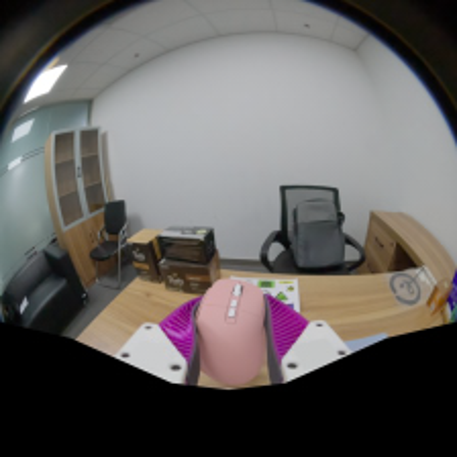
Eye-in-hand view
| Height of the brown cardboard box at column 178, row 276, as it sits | 3.9 inches |
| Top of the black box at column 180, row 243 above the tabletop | 6.8 inches |
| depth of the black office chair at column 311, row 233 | 38.2 inches |
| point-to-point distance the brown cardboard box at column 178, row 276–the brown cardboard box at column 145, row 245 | 5.1 inches |
